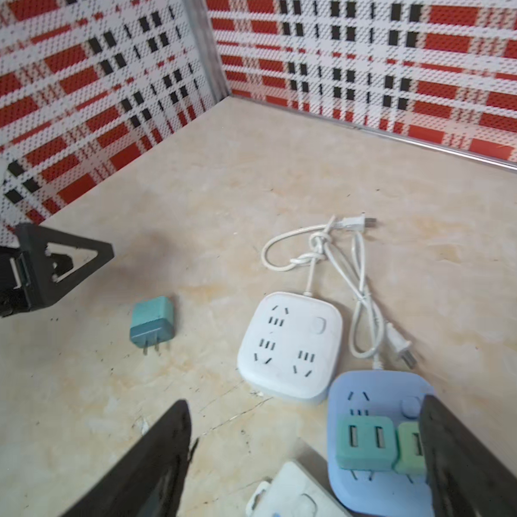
Compared with the fingertips, the blue socket near (375, 393) sits off to the side by 69 mm to the right.
Along where the gripper points, the separation between its tips and the blue socket near (375, 393) is 117 mm.
The separation between the fingertips and the white square socket near (292, 345) measures 204 mm.
